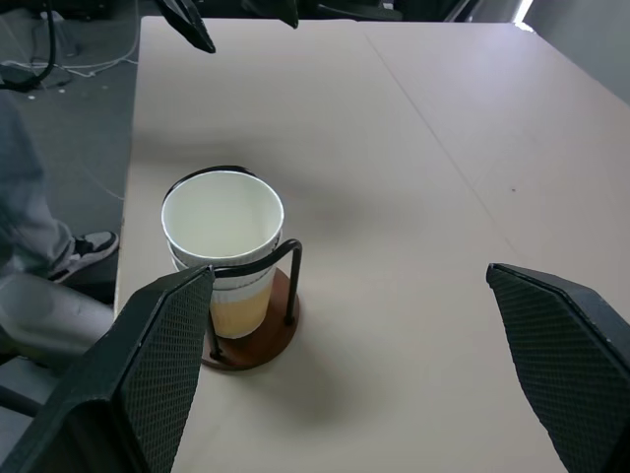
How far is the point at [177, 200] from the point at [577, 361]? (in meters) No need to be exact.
0.21 meters
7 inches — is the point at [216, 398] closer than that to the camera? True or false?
False
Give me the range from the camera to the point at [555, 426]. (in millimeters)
76 millimeters
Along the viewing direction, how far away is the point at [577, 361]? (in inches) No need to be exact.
3 inches
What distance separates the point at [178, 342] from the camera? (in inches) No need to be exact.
3 inches
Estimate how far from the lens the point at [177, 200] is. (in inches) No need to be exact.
9 inches
